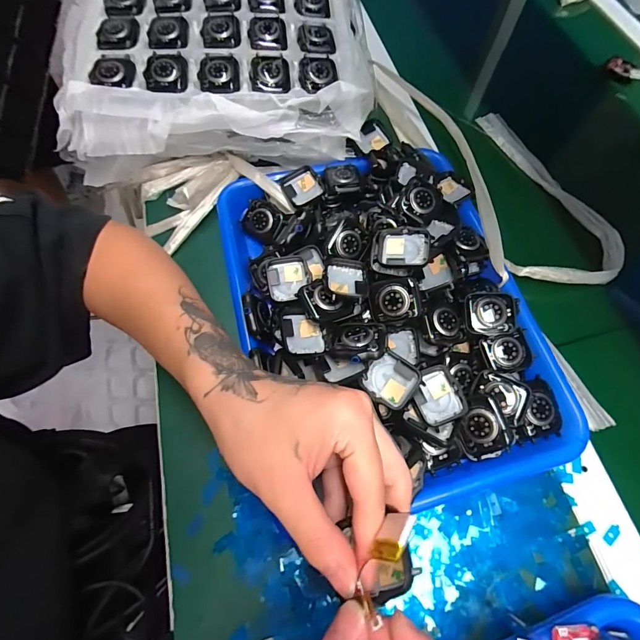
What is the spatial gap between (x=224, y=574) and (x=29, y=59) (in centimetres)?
80.6

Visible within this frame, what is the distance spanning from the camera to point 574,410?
28.6 cm

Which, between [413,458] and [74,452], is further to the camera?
[74,452]

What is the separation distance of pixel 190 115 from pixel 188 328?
0.748 feet

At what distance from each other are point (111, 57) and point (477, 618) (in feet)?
1.868

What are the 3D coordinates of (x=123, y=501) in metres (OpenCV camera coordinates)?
(-0.194, 0.180, 0.398)

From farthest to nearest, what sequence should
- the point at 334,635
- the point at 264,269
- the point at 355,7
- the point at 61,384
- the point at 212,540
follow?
1. the point at 61,384
2. the point at 355,7
3. the point at 264,269
4. the point at 212,540
5. the point at 334,635

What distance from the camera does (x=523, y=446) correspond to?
0.293 metres

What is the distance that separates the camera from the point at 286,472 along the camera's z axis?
192 millimetres

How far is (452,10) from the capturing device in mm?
803

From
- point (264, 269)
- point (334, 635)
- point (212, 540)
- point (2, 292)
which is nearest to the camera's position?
point (334, 635)

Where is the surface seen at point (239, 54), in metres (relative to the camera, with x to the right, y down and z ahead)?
(-0.078, -0.264, 0.365)

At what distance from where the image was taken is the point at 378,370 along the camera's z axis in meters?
0.300

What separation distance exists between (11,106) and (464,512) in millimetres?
843

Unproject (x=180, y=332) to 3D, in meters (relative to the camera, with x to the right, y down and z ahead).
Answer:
(-0.087, 0.007, 0.246)

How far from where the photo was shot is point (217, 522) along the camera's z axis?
29.2cm

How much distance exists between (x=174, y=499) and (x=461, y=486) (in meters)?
0.215

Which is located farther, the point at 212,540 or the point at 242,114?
the point at 242,114

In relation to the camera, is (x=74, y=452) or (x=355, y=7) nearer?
(x=74, y=452)

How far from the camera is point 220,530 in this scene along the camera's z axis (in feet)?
0.951

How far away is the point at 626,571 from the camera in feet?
0.882

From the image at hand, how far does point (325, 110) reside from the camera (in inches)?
14.21

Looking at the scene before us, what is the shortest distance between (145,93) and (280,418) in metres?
0.335
